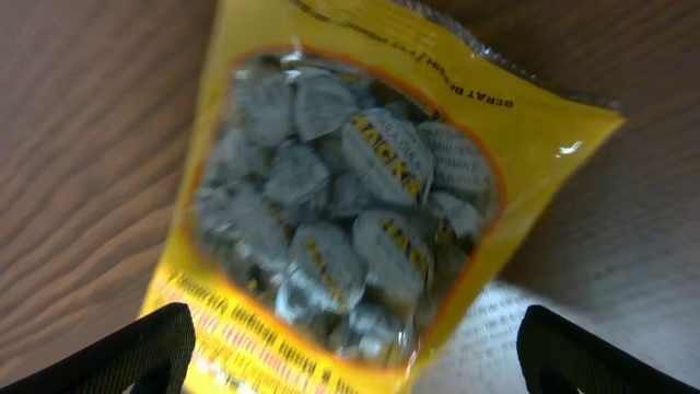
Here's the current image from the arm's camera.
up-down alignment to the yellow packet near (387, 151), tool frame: 4.4 cm up
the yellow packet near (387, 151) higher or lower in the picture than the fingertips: higher
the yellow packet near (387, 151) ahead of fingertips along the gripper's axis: 1.2 cm
